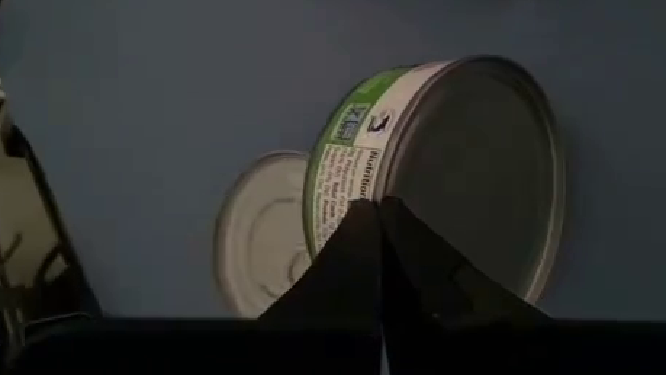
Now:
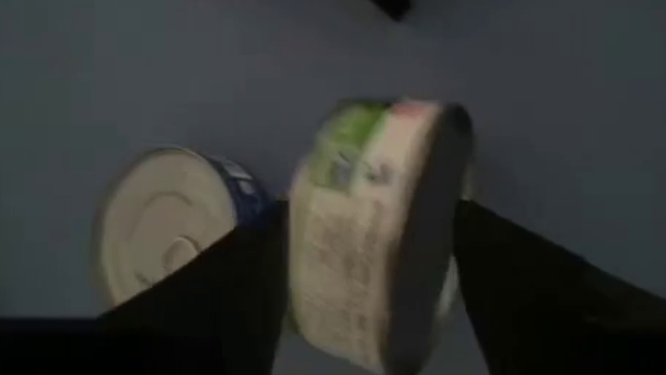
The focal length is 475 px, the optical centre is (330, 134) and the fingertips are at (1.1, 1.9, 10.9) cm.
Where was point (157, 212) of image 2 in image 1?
[273, 220]
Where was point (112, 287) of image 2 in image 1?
[236, 299]
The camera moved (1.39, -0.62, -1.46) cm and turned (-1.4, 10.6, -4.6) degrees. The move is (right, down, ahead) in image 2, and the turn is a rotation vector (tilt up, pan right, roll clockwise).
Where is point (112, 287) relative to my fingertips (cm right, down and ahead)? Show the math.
Match in image 1: (236, 299)
Lens distortion: small, but the parallax is too slight for a reliable depth
Estimated depth ~ 20.7 cm
Right of the camera = (x - centre x) * depth / focal length = (112 - 330) * 20.7 / 475 = -9.5 cm
Down from the camera = (y - centre y) * depth / focal length = (287 - 134) * 20.7 / 475 = 6.7 cm
Offset = (right, down, depth) - fingertips = (-9.5, 6.7, 20.7) - (1.1, 1.9, 10.9) = (-10.6, 4.8, 9.8) cm
Would closing now pinch that exact spot? no
